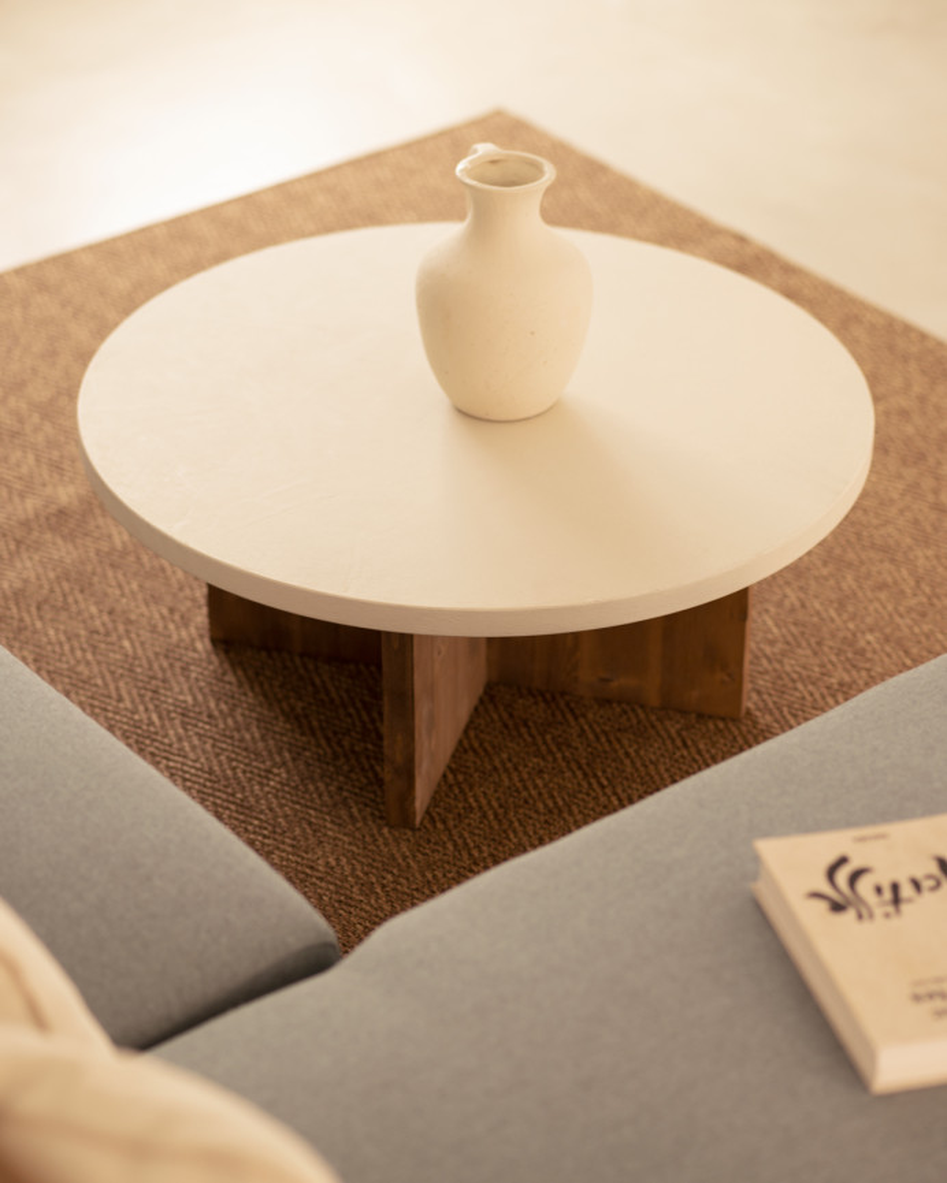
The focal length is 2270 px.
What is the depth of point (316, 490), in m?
2.297
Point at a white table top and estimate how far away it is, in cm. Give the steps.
Pixel: (450, 498)
Edge pixels: (84, 432), (866, 454)
Apparent size = √((866 - 84)² + (454 - 432)²) = 782 px
Physical size ≈ 81.3 cm
Distance = focal length · physical size / apparent size = 2270 · 81.3 / 782 = 236.0 cm
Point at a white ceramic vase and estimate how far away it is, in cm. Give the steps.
Pixel: (504, 294)
Edge pixels: (504, 152), (504, 417)
Apparent size = 417 - 152 = 265 px
Physical size ≈ 27.1 cm
Distance = focal length · physical size / apparent size = 2270 · 27.1 / 265 = 232.1 cm
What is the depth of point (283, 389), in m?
2.456
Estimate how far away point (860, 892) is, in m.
1.815
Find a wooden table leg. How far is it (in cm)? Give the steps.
Pixel: (541, 661)
Edge pixels: (212, 636), (746, 661)
Apparent size = √((746 - 212)² + (661 - 636)²) = 535 px
Physical size ≈ 60.7 cm
Distance = focal length · physical size / apparent size = 2270 · 60.7 / 535 = 257.5 cm
